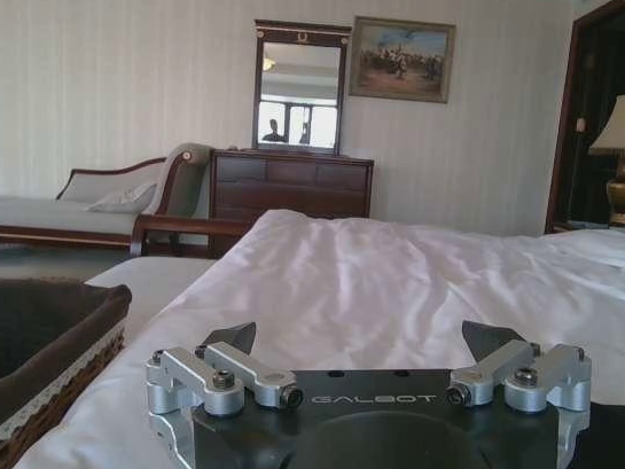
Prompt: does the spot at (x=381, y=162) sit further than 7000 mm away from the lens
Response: No

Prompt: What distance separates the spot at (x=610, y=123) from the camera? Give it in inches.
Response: 95.0 in or so.

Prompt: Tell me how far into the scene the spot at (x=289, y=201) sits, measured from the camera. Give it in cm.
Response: Roughly 324.5 cm.

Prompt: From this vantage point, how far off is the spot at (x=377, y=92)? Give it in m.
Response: Around 3.581 m.

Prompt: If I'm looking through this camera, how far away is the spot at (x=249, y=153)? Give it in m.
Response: 3.199 m or so.

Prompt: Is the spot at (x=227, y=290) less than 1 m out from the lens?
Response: Yes

